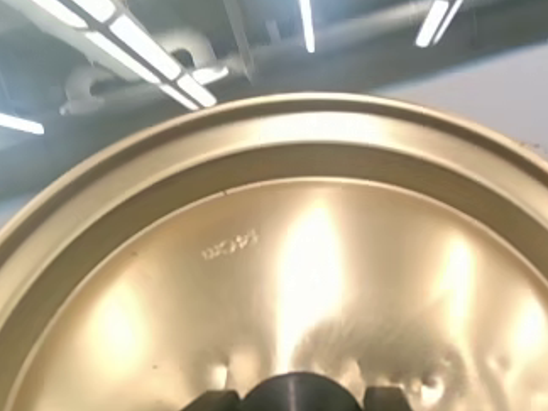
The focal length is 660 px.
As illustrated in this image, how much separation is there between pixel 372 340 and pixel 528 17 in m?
4.90

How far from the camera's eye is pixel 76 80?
424.7 cm

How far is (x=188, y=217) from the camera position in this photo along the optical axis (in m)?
0.16

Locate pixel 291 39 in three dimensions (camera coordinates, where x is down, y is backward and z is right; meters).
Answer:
(-1.090, -4.490, 0.131)

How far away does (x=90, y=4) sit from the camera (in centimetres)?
318.9

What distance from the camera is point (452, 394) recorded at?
13.8 centimetres

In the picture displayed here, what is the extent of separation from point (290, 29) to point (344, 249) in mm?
4484

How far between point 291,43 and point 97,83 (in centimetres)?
124.8

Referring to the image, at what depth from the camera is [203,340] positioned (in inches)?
5.98

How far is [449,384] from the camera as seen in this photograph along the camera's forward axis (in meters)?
0.14

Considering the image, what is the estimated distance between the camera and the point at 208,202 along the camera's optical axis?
0.538 feet

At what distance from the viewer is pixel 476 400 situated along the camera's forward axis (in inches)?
5.41

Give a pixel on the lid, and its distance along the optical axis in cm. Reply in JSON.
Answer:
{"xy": [320, 235], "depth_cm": 15.6}

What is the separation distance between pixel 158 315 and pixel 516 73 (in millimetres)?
381

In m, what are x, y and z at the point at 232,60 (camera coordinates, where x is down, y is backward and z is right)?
(-0.918, -4.371, -0.247)
